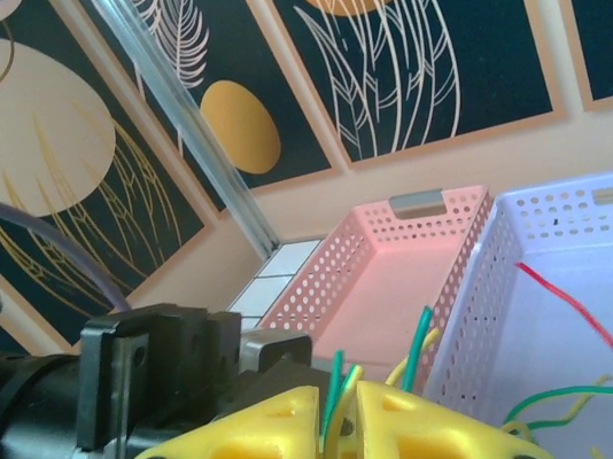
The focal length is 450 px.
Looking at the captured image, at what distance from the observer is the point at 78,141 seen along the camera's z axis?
722mm

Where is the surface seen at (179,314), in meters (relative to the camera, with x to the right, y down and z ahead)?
(-0.039, 0.026, 0.140)

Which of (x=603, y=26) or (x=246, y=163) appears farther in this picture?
(x=246, y=163)

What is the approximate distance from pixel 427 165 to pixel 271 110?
275 mm

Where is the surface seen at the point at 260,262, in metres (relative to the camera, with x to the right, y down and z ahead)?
(-0.096, 0.069, 0.956)

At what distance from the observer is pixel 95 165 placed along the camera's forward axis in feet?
2.415

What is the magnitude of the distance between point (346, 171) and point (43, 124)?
0.464m

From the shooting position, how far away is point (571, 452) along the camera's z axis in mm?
316

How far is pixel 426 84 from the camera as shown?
0.603m

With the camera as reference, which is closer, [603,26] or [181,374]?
[181,374]

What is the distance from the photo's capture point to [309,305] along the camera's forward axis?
579 mm

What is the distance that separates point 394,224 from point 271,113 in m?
0.291

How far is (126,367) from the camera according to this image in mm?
122

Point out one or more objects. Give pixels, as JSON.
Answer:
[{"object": "cables", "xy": [608, 336]}]

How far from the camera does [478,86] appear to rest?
569mm

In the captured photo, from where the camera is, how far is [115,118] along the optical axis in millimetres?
768

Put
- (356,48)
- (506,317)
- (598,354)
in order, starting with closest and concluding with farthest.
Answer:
(598,354) → (506,317) → (356,48)

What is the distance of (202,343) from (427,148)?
1.876 ft
